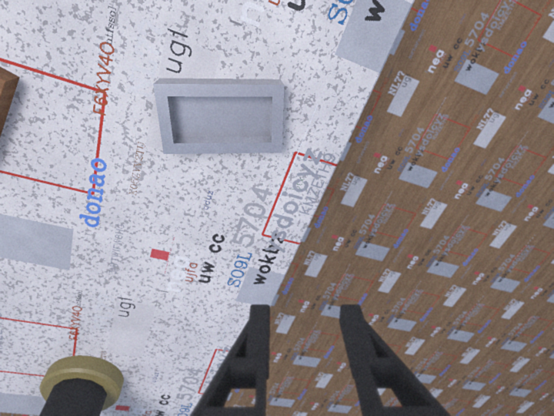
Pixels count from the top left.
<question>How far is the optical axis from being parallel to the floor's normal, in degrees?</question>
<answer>31 deg</answer>
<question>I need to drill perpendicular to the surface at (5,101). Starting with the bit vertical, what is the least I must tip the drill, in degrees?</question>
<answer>90 deg</answer>
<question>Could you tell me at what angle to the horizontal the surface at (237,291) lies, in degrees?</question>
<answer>0 deg</answer>
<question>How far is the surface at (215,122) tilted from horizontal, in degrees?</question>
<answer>0 deg</answer>
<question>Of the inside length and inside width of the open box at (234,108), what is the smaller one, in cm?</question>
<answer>4 cm</answer>
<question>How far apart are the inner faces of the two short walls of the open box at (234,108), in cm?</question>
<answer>8 cm</answer>
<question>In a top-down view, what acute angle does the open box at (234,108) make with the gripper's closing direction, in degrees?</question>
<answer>1 deg</answer>
